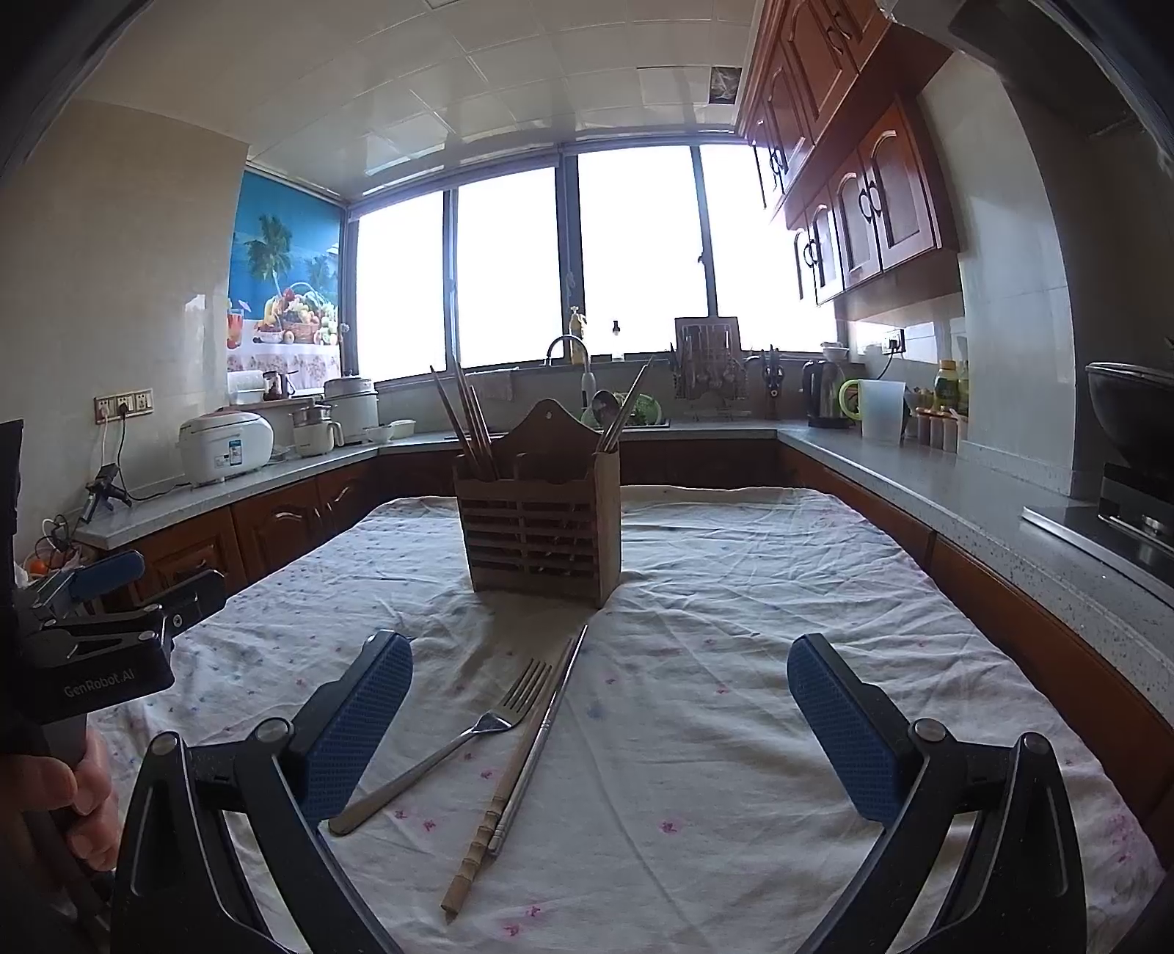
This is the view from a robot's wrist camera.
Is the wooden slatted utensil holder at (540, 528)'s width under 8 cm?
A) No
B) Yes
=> A)
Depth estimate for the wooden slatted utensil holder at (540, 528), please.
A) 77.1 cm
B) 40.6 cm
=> B)
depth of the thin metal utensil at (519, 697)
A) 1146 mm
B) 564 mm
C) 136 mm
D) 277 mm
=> D)
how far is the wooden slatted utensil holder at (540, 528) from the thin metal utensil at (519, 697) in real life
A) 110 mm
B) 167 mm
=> B)
